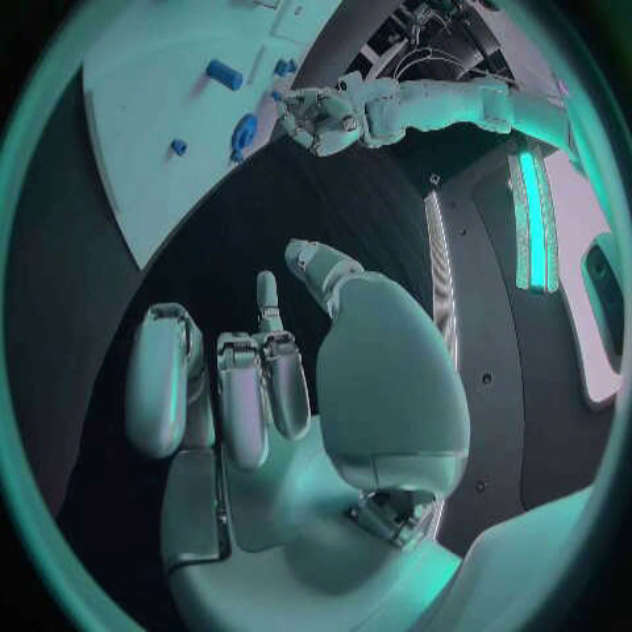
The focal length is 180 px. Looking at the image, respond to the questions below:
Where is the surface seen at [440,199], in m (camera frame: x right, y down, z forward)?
(1.828, -1.334, 1.915)

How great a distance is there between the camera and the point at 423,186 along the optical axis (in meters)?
2.098

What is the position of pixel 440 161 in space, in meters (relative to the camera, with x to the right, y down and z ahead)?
(1.776, -1.721, 1.697)

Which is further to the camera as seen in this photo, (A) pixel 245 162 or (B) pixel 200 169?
(A) pixel 245 162

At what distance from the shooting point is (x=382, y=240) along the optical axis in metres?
1.126

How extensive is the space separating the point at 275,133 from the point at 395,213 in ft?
4.531

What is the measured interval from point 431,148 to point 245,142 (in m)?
2.697

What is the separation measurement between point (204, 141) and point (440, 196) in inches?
114.61

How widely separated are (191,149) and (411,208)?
2.240m

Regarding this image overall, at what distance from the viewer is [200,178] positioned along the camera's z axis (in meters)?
0.216

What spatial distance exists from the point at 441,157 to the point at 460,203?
24.33 inches

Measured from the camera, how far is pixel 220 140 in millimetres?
198

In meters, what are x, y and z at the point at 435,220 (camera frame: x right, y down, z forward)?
(1.693, -1.055, 1.949)

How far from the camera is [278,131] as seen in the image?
0.376 m

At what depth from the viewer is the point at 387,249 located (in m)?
1.169

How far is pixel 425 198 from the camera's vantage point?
2211mm

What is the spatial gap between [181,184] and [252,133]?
14.9 centimetres

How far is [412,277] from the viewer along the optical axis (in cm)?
146.6

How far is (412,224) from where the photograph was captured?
1.675 m
